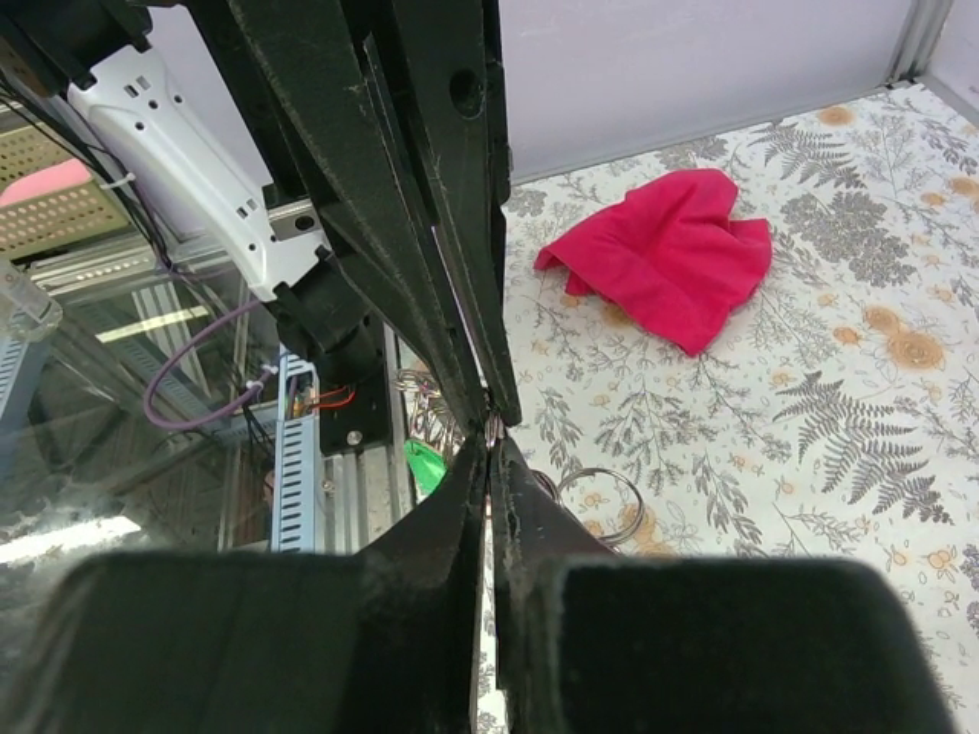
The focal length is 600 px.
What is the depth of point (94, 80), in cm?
39.7
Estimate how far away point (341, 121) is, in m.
0.125
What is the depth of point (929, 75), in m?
0.767
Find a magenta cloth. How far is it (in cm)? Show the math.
Location: (666, 253)
Edge pixels: (611, 204), (734, 310)
Size in the image = sqrt((734 - 611)^2 + (310 - 204)^2) = 162 px
True size ≈ 15.7 cm
Distance from the camera = focal length * true size / size in the image = 600 * 15.7 / 162 = 58.1 cm
